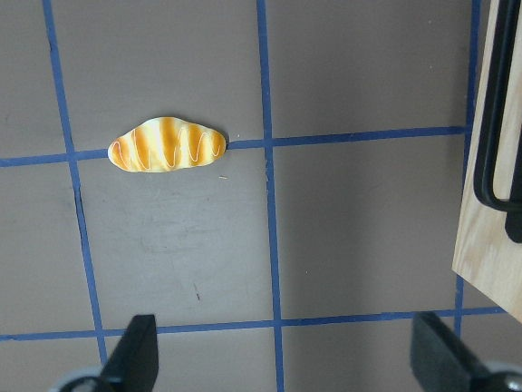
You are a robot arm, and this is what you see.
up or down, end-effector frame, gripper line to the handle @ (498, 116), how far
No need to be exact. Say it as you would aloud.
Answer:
seventy-eight millimetres up
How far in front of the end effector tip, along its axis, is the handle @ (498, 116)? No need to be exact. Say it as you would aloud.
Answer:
one hundred forty-two millimetres
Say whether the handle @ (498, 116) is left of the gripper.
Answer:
no
